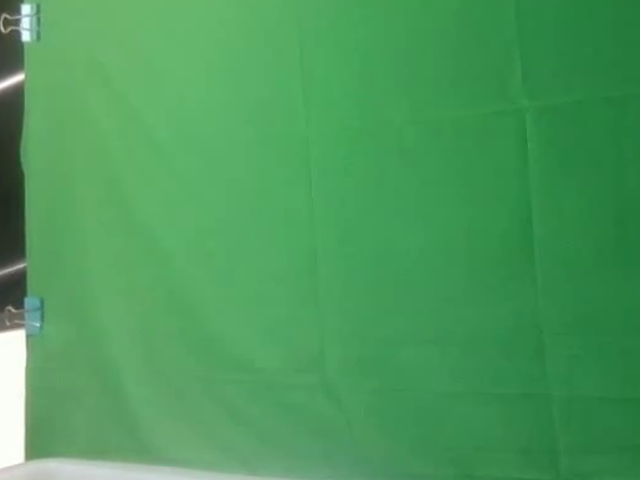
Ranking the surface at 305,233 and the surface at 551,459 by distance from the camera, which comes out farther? surface at 305,233
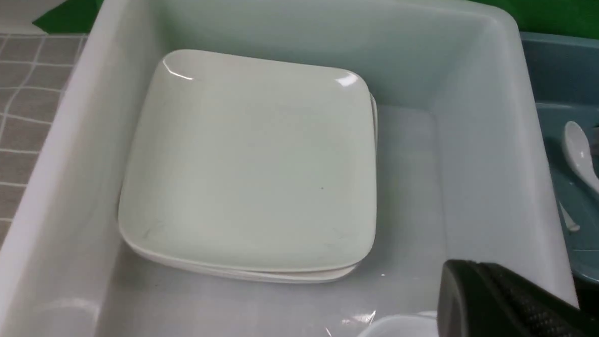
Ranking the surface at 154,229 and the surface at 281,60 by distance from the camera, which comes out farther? surface at 281,60
